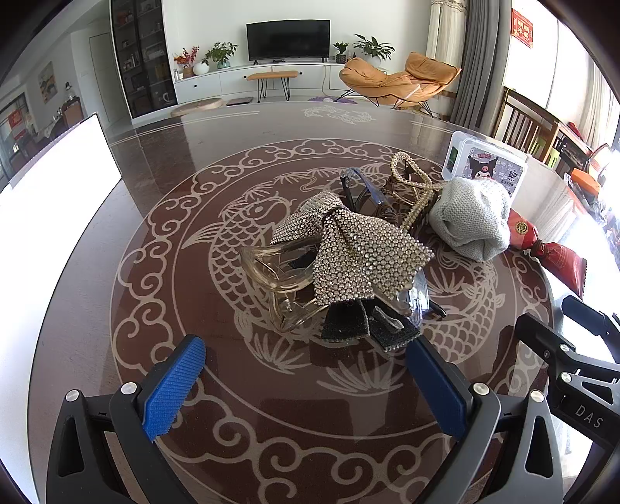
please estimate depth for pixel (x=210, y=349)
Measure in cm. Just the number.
11.9

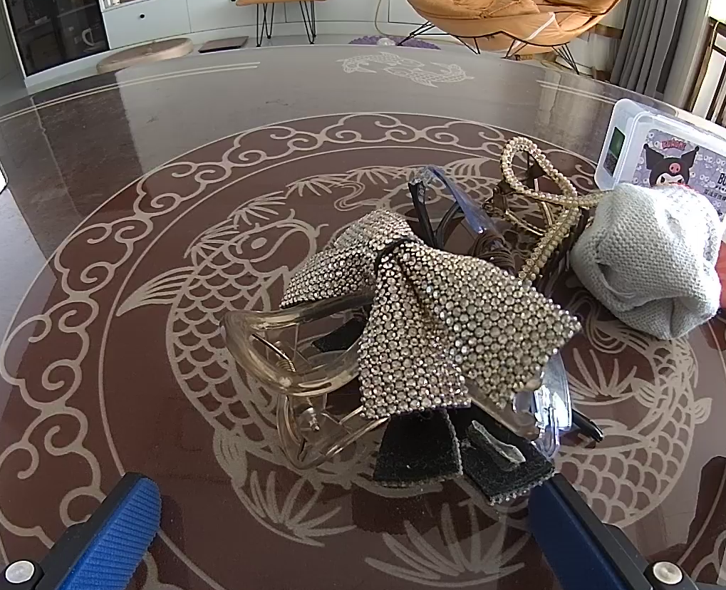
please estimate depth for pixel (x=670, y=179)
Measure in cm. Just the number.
18.6

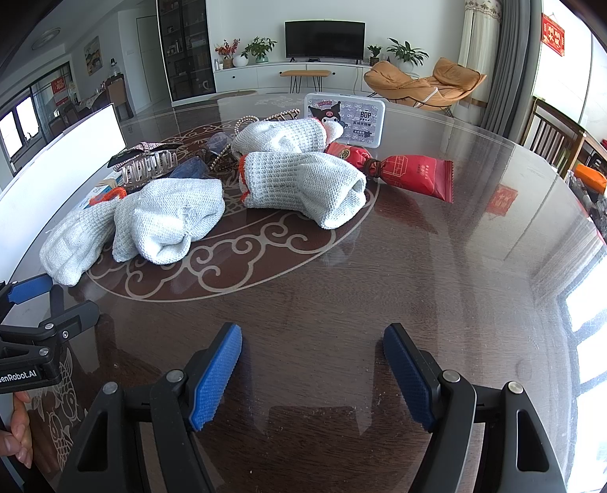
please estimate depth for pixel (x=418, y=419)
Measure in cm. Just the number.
6.2

